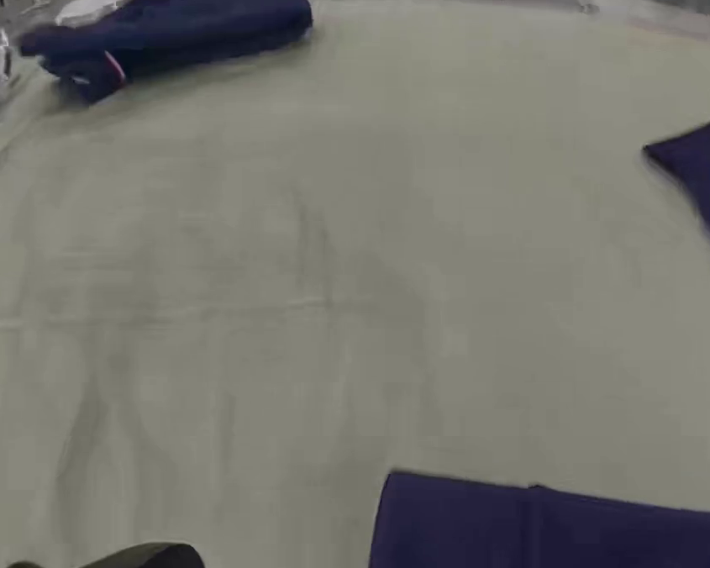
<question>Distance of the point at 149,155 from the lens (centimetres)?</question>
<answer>I'd say 33 cm.</answer>
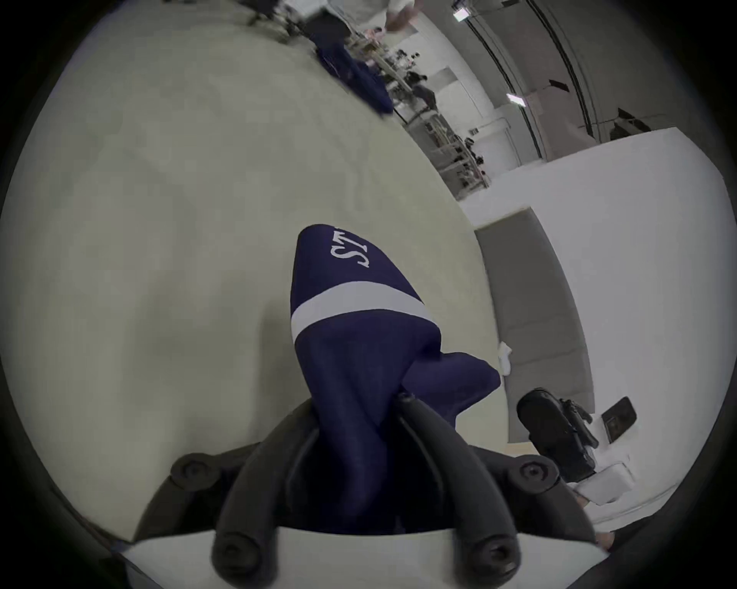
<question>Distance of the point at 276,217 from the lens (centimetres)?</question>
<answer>I'd say 17 cm.</answer>
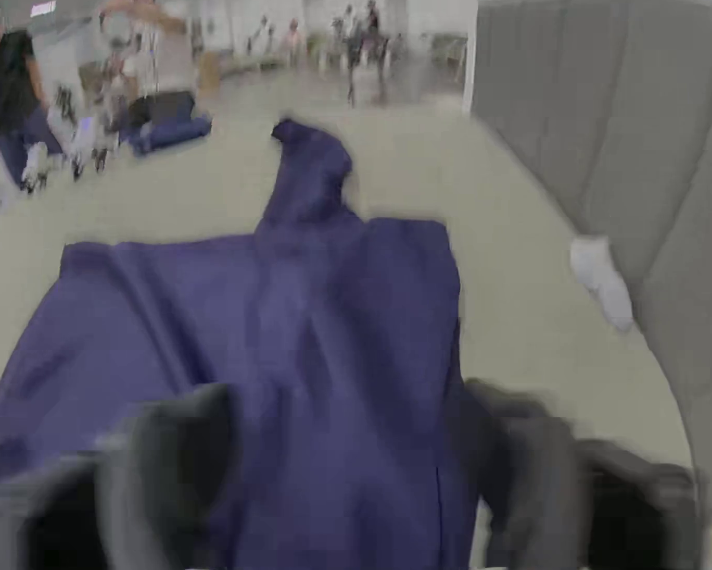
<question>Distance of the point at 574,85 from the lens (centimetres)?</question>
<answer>I'd say 31 cm.</answer>
